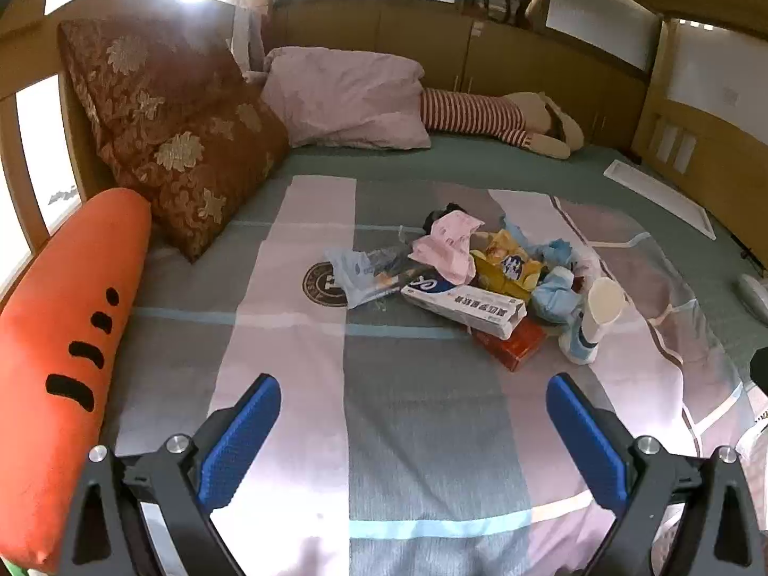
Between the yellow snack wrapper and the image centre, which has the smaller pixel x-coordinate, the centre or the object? the centre
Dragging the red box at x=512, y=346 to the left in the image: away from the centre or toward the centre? toward the centre
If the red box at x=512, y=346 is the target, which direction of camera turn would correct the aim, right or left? right
